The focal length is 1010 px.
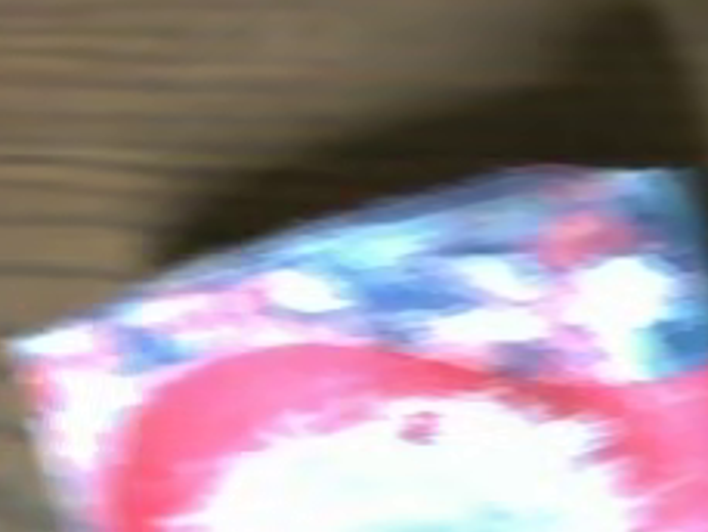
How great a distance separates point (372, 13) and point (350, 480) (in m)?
0.12

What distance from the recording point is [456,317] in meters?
0.18

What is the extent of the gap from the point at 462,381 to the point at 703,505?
0.160ft

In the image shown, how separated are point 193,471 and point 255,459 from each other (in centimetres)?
1.2

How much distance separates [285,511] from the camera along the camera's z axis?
0.604 feet

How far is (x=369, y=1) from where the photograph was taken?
0.24 meters

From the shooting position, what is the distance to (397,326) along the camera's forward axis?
18.0 centimetres

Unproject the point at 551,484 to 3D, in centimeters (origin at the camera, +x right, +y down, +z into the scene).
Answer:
(3.5, 3.9, 17.4)

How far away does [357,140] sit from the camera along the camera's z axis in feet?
0.80

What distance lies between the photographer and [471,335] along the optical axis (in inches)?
6.95

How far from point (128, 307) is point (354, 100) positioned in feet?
0.26

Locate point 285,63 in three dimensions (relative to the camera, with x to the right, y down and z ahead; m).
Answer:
(-0.015, -0.048, 0.247)

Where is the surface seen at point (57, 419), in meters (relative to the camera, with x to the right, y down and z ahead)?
(-0.054, 0.029, 0.199)

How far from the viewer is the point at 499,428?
0.18 metres

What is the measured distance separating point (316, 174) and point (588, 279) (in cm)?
9.1

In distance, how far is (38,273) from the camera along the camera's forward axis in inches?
10.30

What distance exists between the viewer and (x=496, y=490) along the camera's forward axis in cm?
17.6
